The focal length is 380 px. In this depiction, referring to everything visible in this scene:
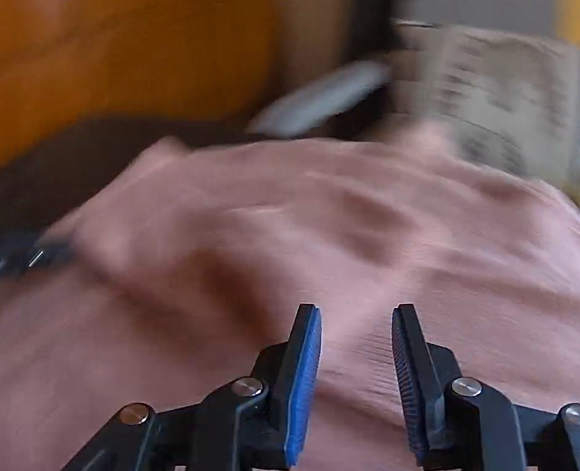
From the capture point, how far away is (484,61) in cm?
58.0

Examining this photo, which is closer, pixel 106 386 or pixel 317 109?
pixel 106 386

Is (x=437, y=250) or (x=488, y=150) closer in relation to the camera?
(x=437, y=250)

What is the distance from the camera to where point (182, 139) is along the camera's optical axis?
0.561 metres

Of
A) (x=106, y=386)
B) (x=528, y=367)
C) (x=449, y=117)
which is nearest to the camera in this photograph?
(x=528, y=367)

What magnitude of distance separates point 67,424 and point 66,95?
770 millimetres

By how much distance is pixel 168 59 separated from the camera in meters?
0.904

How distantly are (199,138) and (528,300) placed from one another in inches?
19.32

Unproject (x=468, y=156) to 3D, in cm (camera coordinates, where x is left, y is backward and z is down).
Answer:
(-32.5, -62.6, -14.5)

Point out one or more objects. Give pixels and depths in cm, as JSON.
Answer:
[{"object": "sweater", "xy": [425, 252], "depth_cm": 25.0}]

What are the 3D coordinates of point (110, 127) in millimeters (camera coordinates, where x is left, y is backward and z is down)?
(379, -692, -212)

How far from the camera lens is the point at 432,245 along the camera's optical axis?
253 mm

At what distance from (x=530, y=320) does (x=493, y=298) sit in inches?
1.13

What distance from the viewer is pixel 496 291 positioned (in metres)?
0.218

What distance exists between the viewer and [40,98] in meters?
0.655

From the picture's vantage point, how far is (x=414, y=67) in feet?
2.165

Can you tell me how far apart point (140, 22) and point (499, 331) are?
97.4 cm

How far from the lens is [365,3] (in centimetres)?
80.8
